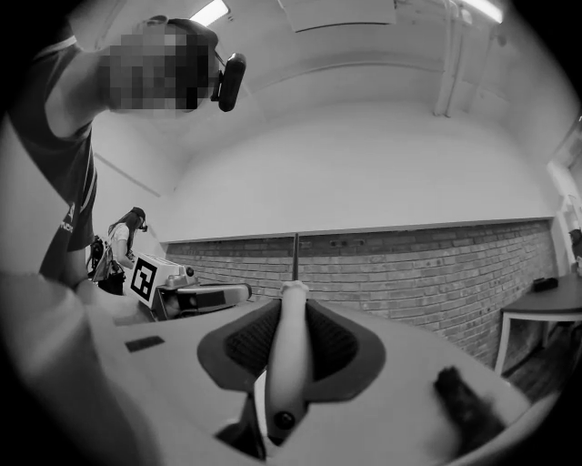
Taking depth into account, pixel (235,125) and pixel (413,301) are 280.5 centimetres apart.
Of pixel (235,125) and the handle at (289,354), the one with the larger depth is pixel (235,125).
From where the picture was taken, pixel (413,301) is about 63.7 centimetres away.
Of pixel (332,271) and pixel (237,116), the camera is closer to pixel (332,271).
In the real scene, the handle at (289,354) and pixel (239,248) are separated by 120.6 centimetres, point to point.
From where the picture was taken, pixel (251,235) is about 100.8 centimetres away.
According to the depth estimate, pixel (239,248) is 118.1 centimetres from the camera.
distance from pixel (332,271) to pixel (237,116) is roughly 229.1 centimetres
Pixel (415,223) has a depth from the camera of 66.5 centimetres.
